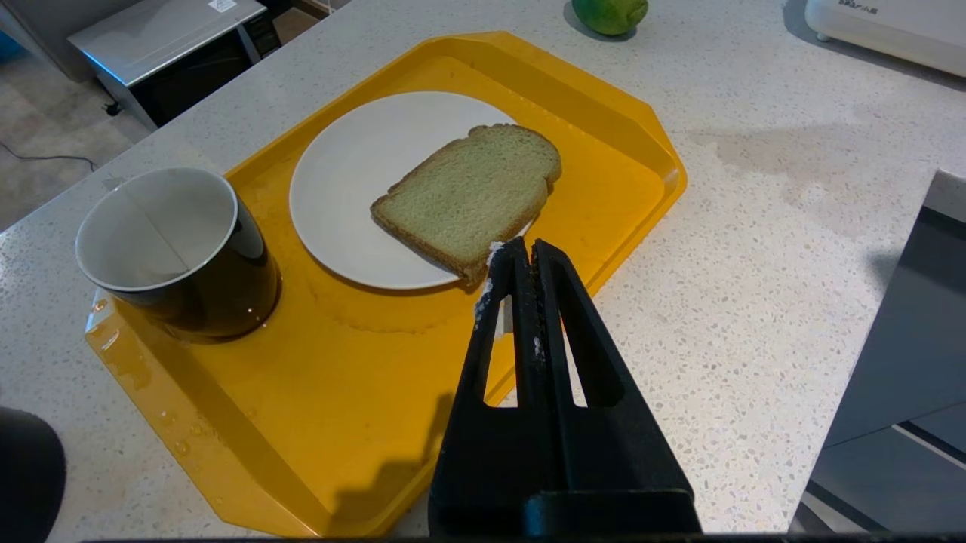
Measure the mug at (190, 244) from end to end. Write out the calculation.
True span ~ 9.7 cm
Opposite edges: (148, 315), (227, 182)
Span in pixels = sqrt((227 - 148)**2 + (315 - 182)**2) = 155 px
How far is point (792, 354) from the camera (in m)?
0.331
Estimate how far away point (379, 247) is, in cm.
37.5
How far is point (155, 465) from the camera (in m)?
0.293
